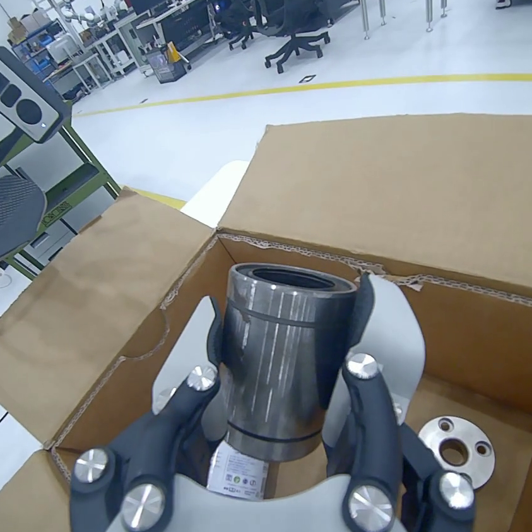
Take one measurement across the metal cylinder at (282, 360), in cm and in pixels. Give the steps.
True size ≈ 7.6 cm
Edges: (269, 460), (294, 268)
Apparent size = sqrt((294 - 269)^2 + (460 - 268)^2) = 194 px
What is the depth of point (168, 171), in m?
2.413
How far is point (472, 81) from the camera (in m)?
1.682
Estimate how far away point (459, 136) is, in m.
0.194
